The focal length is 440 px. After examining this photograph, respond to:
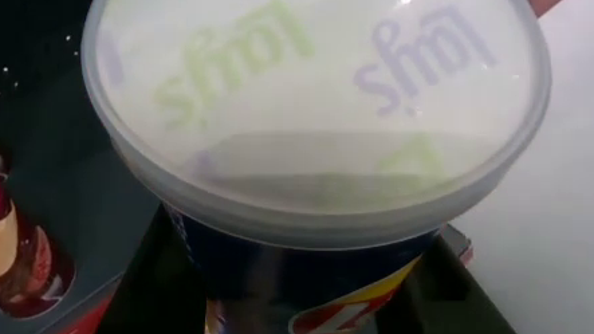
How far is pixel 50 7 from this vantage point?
45.5cm

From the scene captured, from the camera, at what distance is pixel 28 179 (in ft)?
1.28

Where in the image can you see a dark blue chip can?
(318, 95)

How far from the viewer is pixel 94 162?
0.40m

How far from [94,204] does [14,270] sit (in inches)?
4.37

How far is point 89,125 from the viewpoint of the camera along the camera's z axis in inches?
17.08

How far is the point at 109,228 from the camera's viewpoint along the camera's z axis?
350 mm

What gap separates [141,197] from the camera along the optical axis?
1.213 feet

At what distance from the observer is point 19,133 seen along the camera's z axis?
16.98 inches

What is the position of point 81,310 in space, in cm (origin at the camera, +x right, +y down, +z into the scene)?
(-16.1, 10.7, 30.5)

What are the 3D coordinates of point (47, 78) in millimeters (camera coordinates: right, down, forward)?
(-291, -103, 484)

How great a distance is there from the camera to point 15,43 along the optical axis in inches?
17.58
